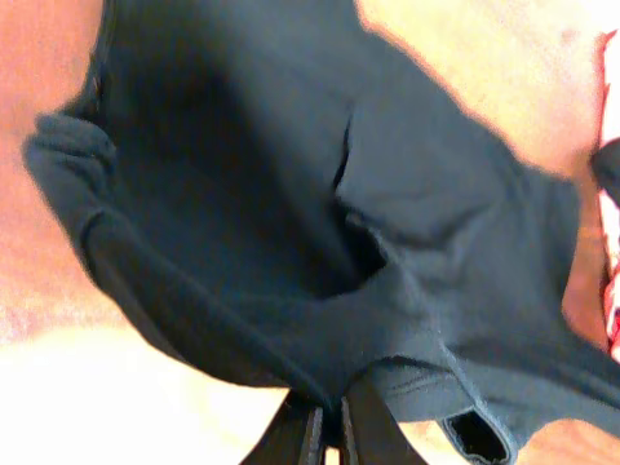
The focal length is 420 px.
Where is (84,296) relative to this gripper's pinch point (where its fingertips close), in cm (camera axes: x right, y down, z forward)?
(-12.0, -0.1, 12.7)

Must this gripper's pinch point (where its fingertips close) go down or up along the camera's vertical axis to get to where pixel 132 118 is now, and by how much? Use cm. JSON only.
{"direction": "up", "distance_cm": 10.0}

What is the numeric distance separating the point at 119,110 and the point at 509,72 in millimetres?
401

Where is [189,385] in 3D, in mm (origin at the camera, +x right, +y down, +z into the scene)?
(-70, 89, 245)

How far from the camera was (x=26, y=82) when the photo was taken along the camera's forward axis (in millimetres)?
217

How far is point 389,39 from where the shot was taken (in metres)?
0.351

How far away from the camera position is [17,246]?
0.686 feet

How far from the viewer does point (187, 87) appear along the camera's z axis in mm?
264

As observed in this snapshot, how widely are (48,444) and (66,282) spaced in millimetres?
79

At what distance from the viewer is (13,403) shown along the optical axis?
0.665 feet

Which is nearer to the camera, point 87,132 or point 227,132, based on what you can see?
point 87,132

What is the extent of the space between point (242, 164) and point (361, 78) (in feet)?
0.414

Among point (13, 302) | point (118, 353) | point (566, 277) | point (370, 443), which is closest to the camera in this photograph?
point (370, 443)

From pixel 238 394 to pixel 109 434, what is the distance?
7.2 centimetres

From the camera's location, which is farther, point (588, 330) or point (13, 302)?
point (588, 330)

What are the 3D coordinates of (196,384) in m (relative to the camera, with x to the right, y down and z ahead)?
(-0.066, 0.089, 0.247)

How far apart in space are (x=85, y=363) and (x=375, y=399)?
0.198 m

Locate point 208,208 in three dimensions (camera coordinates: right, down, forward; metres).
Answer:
(-0.062, -0.015, 0.259)

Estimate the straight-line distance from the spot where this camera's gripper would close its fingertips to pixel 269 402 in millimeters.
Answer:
192

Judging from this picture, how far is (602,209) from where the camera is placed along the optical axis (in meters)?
0.529

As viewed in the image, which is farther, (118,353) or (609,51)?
(609,51)

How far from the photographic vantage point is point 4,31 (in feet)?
0.703

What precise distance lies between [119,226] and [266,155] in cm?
10.5

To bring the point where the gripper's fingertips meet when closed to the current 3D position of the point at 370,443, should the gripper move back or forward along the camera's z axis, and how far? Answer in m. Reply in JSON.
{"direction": "back", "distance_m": 0.035}

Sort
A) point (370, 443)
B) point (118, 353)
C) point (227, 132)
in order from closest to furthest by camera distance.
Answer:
point (370, 443)
point (118, 353)
point (227, 132)

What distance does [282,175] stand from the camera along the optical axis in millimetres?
287

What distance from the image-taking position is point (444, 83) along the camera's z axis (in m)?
0.388
